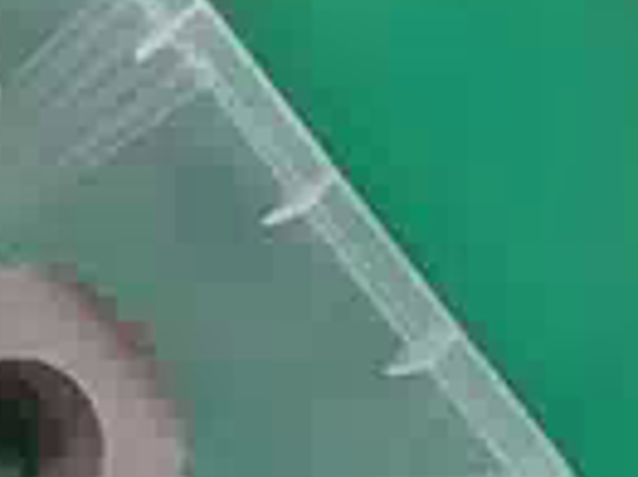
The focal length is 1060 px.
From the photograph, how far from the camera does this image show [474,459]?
10.52 inches

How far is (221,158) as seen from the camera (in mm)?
244

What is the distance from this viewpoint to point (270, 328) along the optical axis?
10.86 inches

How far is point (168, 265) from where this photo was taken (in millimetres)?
281

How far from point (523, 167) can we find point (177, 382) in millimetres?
249

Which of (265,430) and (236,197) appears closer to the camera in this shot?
(236,197)

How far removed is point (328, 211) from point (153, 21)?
0.186 ft

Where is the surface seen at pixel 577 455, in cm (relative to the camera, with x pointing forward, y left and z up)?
(49.2, -11.2, -9.8)

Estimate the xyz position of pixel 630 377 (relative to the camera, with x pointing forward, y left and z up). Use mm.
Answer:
(525, -142, -67)

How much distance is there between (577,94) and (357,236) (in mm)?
328

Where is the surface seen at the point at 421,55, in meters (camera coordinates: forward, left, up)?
(0.493, -0.042, 0.079)

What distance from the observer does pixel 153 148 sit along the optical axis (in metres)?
0.254

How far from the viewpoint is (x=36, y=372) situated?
0.944ft

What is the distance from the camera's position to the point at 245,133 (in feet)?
0.774

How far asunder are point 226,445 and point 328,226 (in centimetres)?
11.1

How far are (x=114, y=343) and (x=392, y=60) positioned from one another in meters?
0.233

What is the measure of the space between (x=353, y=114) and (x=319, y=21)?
0.135 feet

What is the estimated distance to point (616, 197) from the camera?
1.798 feet

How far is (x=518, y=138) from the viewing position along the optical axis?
51.7 centimetres
